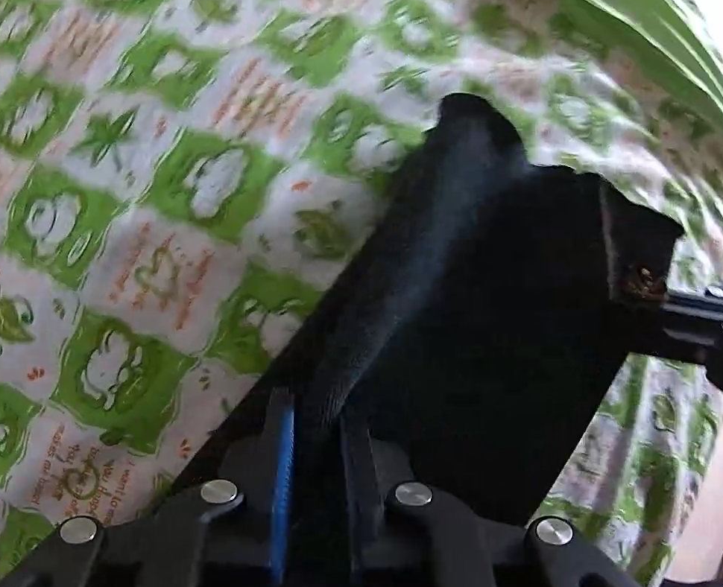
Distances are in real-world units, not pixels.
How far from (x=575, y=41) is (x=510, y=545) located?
28.9 cm

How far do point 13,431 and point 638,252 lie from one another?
23.3 centimetres

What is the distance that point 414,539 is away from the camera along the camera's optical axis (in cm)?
7.1

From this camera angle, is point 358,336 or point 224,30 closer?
point 358,336

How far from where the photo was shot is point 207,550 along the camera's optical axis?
63mm

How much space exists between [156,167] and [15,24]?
0.120 meters

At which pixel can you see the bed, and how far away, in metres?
(42, 173), 0.144 metres

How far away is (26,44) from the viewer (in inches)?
5.78

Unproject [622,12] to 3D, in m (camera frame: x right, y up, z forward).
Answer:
(0.210, 0.214, 0.265)

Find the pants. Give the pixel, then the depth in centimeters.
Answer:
(483, 307), 15.1 centimeters

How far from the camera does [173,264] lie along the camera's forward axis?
0.154 m

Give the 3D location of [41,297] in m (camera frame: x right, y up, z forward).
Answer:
(-0.116, -0.002, 0.138)

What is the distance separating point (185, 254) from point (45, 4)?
0.155 metres

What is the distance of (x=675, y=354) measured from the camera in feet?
0.420

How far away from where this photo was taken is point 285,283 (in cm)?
16.4

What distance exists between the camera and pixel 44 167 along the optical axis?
0.145m

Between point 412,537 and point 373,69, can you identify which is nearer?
point 412,537

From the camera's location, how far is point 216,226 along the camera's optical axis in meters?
0.160

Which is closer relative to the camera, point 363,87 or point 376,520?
point 376,520
